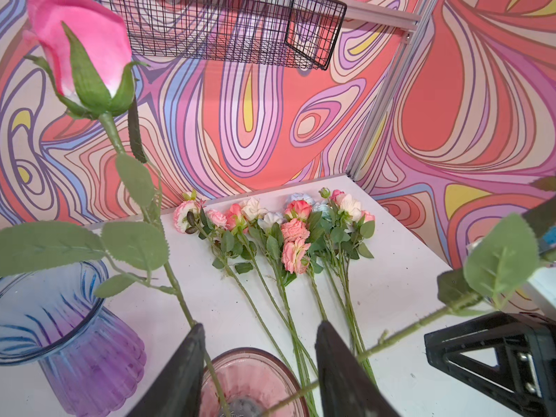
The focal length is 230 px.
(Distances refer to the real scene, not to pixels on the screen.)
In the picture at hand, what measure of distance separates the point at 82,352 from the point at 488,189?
829 millimetres

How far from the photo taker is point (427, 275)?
62.1cm

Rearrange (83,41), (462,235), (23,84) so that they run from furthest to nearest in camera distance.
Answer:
(462,235), (23,84), (83,41)

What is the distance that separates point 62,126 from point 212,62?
1.037 feet

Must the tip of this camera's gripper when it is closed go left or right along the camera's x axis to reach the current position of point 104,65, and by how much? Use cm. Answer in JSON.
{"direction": "left", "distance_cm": 8.9}

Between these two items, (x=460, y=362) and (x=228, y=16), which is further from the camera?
(x=228, y=16)

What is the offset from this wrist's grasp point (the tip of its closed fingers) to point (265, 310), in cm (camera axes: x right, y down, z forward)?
(-1.8, 14.0, 37.1)

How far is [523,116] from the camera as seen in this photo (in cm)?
53.6

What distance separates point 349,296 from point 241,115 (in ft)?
1.573

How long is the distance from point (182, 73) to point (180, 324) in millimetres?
462

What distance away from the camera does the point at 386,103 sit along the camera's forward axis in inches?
30.61

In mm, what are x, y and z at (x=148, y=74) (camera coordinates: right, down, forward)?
(-257, -248, 437)

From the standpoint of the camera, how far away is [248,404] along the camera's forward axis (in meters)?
0.208

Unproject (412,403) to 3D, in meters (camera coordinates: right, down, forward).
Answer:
(0.219, 0.301, 0.409)

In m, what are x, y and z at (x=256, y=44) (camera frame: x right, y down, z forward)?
(-0.050, -0.339, 0.507)

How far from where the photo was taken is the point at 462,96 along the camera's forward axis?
617 millimetres

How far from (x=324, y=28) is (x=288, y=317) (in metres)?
0.601

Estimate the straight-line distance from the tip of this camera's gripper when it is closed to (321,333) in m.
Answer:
0.025

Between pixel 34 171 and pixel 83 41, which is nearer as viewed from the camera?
pixel 83 41

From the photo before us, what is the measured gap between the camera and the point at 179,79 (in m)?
0.469

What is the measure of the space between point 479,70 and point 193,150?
70.4cm

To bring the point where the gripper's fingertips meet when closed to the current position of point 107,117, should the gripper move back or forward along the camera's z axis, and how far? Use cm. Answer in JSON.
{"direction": "forward", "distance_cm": 3.9}

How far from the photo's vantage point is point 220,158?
628 mm

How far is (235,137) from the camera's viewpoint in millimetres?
615

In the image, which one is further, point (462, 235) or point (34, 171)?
point (462, 235)

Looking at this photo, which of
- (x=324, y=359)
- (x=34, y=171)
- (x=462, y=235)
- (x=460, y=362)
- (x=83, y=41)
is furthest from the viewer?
(x=462, y=235)

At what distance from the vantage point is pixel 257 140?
655mm
